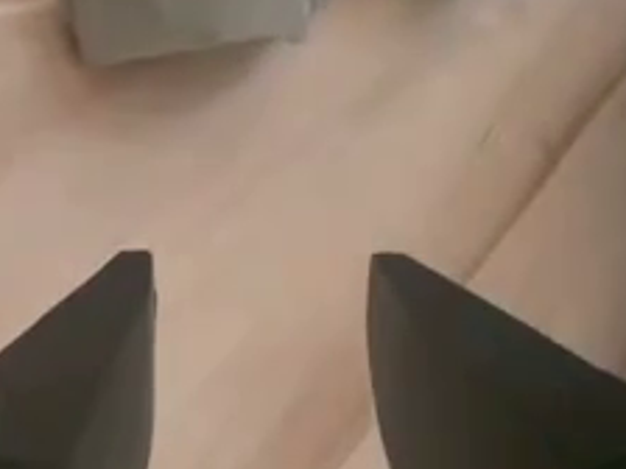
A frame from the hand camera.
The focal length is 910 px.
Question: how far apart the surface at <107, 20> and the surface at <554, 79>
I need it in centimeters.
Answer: 22.2

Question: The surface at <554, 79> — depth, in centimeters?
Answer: 39.0

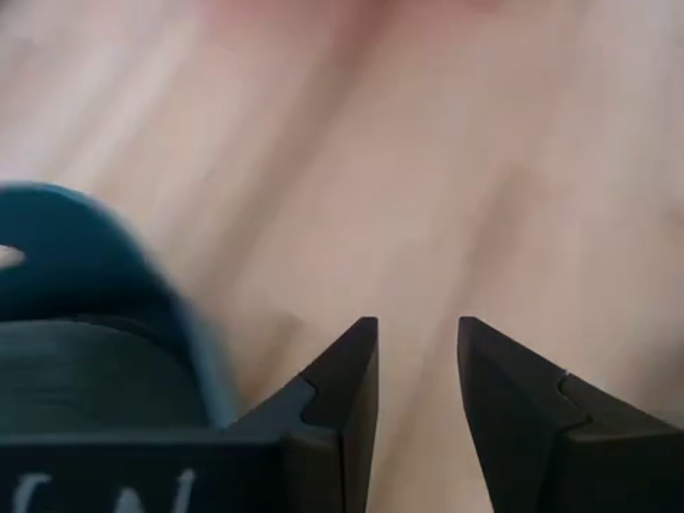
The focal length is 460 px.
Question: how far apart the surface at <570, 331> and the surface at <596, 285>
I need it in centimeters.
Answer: 3.1

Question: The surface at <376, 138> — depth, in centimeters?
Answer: 29.4

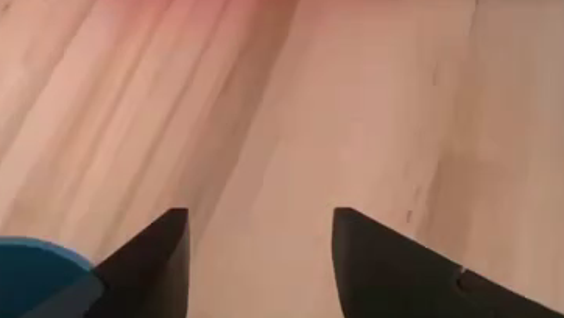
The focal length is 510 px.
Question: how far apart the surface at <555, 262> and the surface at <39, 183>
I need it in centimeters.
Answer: 29.4

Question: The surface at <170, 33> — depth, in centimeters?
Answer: 34.6

